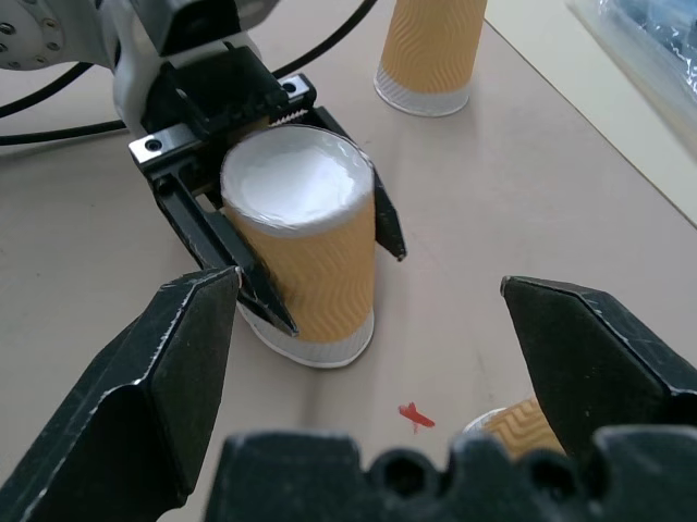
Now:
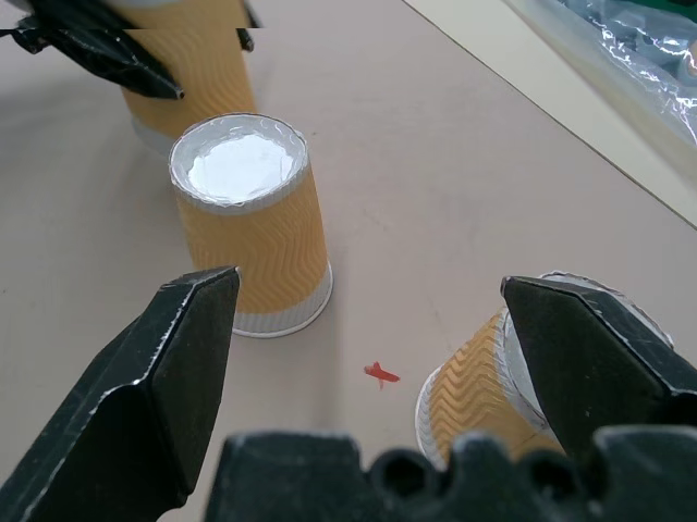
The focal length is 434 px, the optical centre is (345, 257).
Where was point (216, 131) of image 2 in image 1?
[275, 141]
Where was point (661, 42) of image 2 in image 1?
out of view
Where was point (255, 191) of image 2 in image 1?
[310, 213]
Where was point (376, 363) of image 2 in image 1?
[411, 404]
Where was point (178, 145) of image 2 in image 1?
[233, 151]
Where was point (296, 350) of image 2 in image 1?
[327, 379]
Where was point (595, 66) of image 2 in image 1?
[674, 102]
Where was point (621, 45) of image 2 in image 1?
out of view
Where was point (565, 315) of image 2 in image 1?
on the gripper
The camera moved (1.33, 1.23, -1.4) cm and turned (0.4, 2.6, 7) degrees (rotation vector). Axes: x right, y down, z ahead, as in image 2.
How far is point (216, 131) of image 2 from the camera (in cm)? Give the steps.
In image 1: (275, 141)
Lens distortion: small
Without the rotation = (275, 141) rotated by (-0.4, -2.6, -7) degrees = (241, 154)
Disparity in x = 241 - 216 = 25 px
Pixels from centre = 241 - 345 = -104 px
Depth = (focal length * move right - pixels from centre * move ahead) / disparity = (434 * 1.33 - (-104) * (-1.4)) / 25 = (577.22 - 145.6) / 25 = 431.62 / 25 = 17.3 cm
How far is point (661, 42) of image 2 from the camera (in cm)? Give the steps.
In image 1: out of view, so can't triangulate
Estimated depth ~ 32.3 cm
